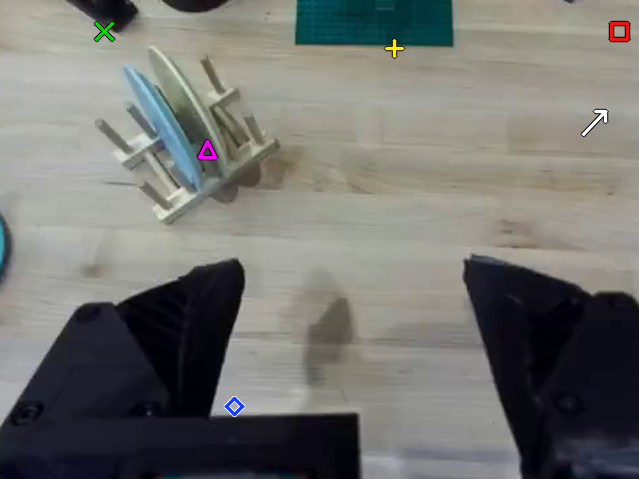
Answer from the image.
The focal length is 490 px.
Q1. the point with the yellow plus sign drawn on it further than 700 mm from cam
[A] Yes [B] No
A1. B

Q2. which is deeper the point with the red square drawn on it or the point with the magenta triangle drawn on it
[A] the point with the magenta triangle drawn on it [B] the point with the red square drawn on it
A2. B

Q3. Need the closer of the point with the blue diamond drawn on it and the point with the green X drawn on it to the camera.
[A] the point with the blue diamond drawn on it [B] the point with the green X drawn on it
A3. A

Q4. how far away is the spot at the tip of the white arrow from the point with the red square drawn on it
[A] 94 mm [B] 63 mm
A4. A

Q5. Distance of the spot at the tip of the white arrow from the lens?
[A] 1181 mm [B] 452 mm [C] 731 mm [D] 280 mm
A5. B

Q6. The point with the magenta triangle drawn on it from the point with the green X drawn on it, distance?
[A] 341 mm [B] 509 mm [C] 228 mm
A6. C

